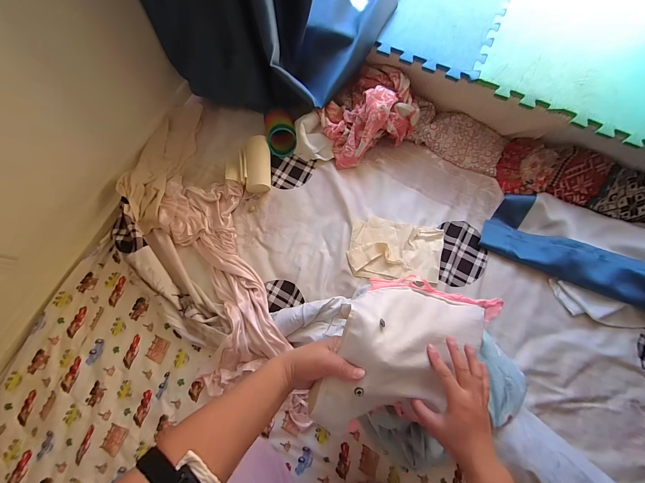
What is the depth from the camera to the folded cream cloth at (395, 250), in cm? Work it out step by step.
Edge pixels: (349, 244), (440, 257)
True size parallel to the image plane ~ 25.8 cm
Size in the image = sqrt((440 - 349)**2 + (257 - 244)**2) = 92 px
Focal length ~ 270 px
Depth = focal length * true size / size in the image = 270 * 25.8 / 92 = 75.7 cm
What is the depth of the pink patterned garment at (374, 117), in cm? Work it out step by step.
Edge pixels: (322, 132), (410, 86)
True size parallel to the image plane ~ 29.1 cm
Size in the image = sqrt((410 - 322)**2 + (132 - 86)**2) = 99 px
Depth = focal length * true size / size in the image = 270 * 29.1 / 99 = 79.4 cm
